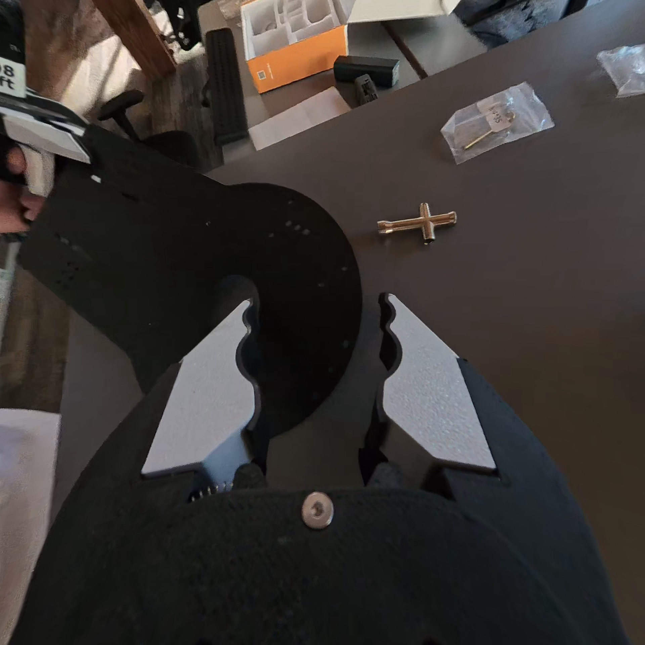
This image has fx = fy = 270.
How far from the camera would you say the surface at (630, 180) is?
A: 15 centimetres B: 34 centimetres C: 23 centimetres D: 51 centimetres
A

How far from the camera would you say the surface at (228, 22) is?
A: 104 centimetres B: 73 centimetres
A

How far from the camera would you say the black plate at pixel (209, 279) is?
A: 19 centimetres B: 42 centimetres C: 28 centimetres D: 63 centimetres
A

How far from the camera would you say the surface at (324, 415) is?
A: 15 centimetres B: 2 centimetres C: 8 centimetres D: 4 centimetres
A

